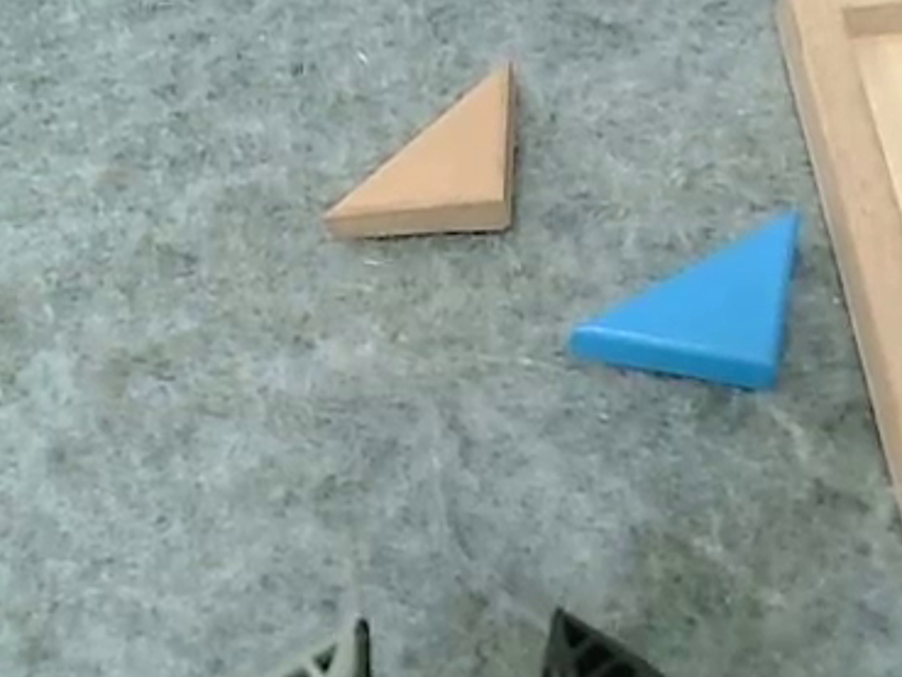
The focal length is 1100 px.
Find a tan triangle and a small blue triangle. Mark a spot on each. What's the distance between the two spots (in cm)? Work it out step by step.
Tan triangle: pixel (451, 177), depth ≈ 20.3 cm
Small blue triangle: pixel (712, 323), depth ≈ 18.6 cm
Gap across the image ≈ 5.3 cm
Depth gap = 20.3 - 18.6 = 1.7 cm
Distance = √(gap across the image² + depth gap²) = √(5.3² + 1.7²) = 5.6 cm
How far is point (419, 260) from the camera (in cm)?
20.9
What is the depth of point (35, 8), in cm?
24.8
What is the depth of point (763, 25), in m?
0.227
